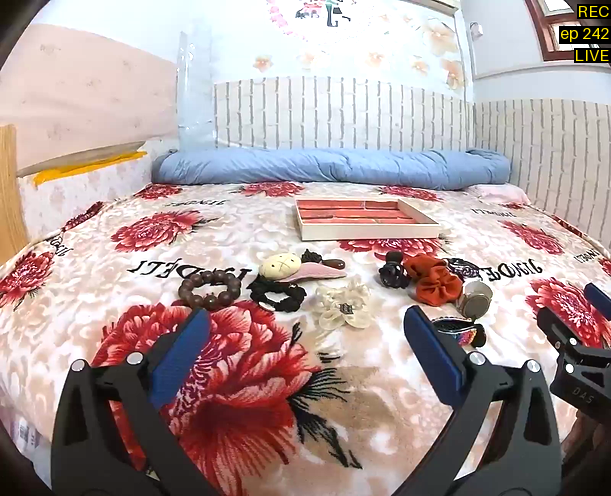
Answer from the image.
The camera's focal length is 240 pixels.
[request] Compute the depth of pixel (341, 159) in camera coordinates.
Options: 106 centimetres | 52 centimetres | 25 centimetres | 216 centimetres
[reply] 106 centimetres
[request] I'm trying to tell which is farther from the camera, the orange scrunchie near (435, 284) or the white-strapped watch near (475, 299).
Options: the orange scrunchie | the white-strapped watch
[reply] the orange scrunchie
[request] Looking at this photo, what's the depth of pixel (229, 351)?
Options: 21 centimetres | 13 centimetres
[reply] 21 centimetres
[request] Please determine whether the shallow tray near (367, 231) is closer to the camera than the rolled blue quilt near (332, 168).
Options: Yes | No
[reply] Yes
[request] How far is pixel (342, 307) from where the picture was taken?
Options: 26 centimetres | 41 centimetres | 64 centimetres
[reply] 26 centimetres
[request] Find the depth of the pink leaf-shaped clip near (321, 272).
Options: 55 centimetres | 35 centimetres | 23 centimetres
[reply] 35 centimetres
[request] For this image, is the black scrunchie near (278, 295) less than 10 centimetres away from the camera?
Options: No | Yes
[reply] No
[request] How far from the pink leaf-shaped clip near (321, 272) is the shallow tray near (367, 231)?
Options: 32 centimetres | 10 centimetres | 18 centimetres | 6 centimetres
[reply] 18 centimetres
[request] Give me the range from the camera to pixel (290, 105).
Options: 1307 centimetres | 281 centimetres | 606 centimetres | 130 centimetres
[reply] 130 centimetres
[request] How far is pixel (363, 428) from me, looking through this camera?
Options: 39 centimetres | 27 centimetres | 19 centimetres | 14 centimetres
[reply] 14 centimetres
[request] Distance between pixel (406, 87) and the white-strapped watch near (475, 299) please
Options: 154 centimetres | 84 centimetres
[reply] 154 centimetres
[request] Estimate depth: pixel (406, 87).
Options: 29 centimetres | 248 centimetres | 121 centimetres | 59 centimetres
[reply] 121 centimetres
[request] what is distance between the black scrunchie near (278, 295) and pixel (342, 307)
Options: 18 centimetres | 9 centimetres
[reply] 9 centimetres
